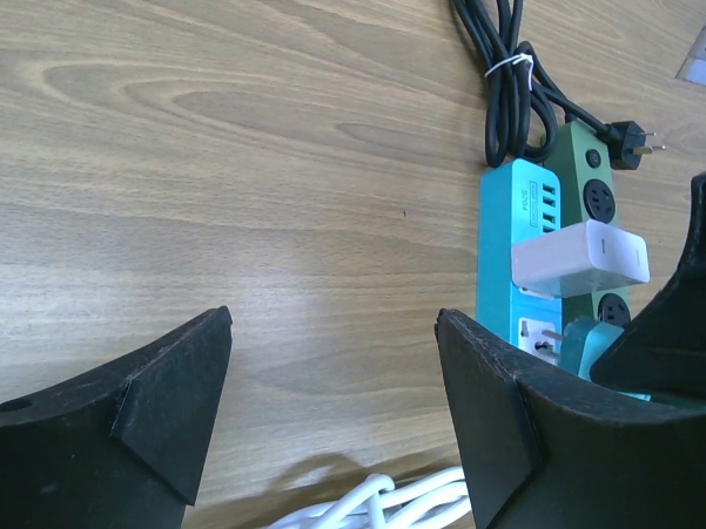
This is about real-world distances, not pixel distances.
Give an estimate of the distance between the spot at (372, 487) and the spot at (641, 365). Around 0.143 m.
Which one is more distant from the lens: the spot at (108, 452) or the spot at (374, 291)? The spot at (374, 291).
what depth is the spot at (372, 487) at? Around 0.220 m.
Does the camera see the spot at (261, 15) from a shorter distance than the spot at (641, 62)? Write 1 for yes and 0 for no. 1
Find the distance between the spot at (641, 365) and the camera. Around 0.221 m.
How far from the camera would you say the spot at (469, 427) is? Around 0.117 m.
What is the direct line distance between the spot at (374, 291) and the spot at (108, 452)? Around 0.207 m.
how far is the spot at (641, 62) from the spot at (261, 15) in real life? Around 0.424 m.
